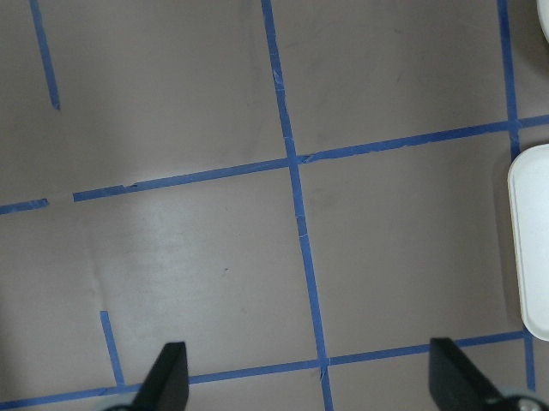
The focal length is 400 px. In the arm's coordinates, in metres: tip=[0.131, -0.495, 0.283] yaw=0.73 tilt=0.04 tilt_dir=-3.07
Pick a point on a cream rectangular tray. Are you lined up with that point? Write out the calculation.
Cream rectangular tray: pixel (532, 248)
Spot straight below the gripper: (296, 236)
Error right in the picture ~ 0.259 m
Error up in the picture ~ -0.018 m
Picture right, in the arm's axes = (cos(yaw), sin(yaw)) = (cos(0.73), sin(0.73)) = (0.745, 0.667)
Picture up, in the arm's axes = (-sin(yaw), cos(yaw)) = (-0.667, 0.745)
Move = error right * picture right + error up * picture up = 0.259 * (0.745, 0.667) + (-0.018) * (-0.667, 0.745) = (0.205, 0.159) m
Target = tip + move = (0.131, -0.495) + (0.205, 0.159) = (0.336, -0.336) m
Length of the move = sqrt(0.205**2 + 0.159**2) = 0.259 m
Lined up (within 0.02 m)? 0.259 >= 0.02, so no
